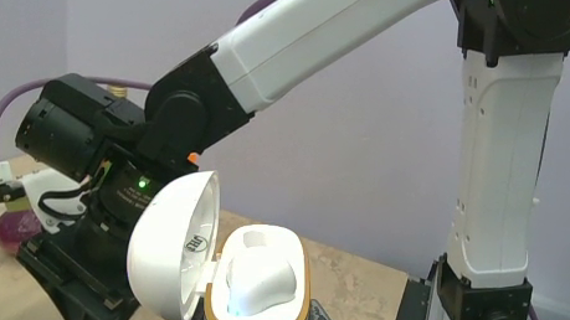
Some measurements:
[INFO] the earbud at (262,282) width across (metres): 0.015
